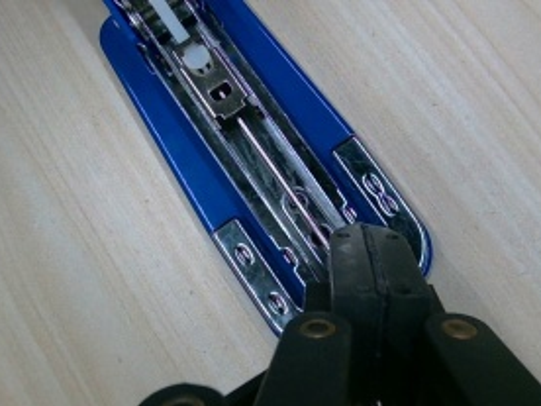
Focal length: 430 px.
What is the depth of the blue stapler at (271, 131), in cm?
13.6
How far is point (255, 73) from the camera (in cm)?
13.9
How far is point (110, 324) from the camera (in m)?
0.142
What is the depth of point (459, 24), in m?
0.150
